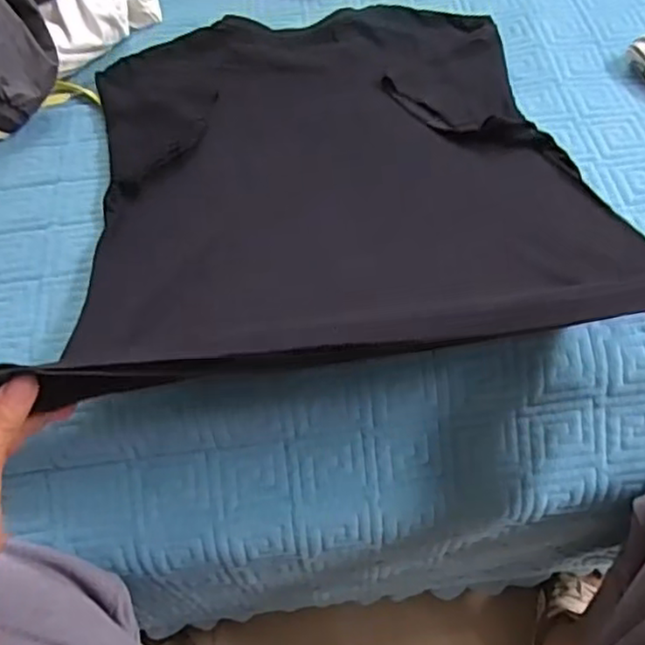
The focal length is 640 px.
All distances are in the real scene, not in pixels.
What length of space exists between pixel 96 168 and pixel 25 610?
0.427m

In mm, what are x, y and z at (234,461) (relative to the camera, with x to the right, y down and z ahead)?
(-74, 119, 541)

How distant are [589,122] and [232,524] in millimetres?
539

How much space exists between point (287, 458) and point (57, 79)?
510mm

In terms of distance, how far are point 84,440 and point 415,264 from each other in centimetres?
30.7

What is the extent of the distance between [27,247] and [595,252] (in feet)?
1.658

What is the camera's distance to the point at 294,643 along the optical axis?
818 mm

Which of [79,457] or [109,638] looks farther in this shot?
[79,457]

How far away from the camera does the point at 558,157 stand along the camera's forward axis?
62.2 centimetres

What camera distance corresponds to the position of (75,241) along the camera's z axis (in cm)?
60.9

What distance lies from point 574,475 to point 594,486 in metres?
0.022

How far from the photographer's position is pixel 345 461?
1.770 feet

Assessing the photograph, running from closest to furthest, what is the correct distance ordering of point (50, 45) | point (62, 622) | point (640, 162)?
point (62, 622) → point (640, 162) → point (50, 45)

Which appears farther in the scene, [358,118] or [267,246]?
[358,118]

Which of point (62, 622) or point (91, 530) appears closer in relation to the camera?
point (62, 622)

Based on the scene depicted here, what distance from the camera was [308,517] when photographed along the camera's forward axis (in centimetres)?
53.7

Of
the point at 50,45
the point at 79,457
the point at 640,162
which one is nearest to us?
the point at 79,457

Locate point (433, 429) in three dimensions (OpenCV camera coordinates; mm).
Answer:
(94, 91, 536)

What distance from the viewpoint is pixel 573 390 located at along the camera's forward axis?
531 millimetres

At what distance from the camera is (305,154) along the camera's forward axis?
665mm

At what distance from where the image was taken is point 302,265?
0.533 m

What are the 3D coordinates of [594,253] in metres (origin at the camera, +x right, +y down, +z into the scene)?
(0.220, -0.056, 0.507)

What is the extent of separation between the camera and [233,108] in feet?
2.330
